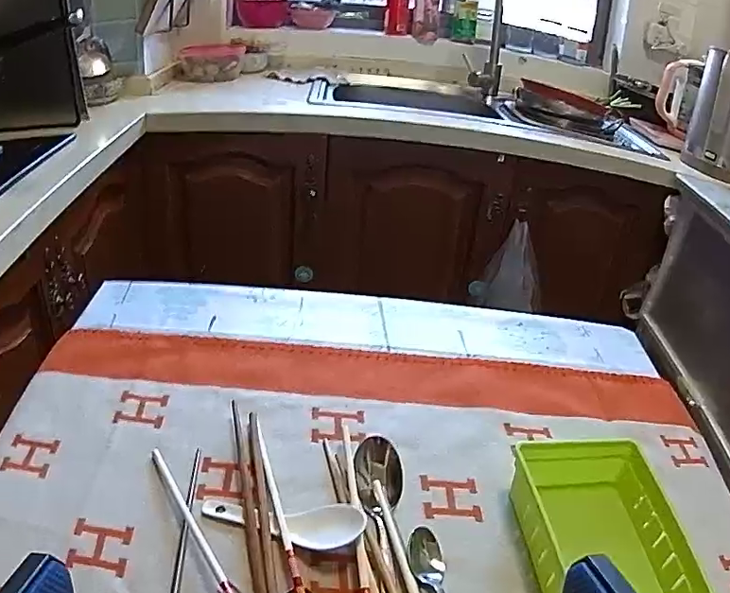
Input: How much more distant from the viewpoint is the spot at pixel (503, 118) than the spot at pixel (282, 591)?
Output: 0.868 meters
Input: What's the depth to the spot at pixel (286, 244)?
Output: 1.154 meters
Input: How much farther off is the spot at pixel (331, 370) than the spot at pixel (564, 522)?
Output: 0.136 meters
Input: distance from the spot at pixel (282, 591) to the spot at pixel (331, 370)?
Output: 0.242 meters
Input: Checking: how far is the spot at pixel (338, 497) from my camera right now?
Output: 0.414 meters
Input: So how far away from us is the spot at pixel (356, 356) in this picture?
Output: 0.574 meters
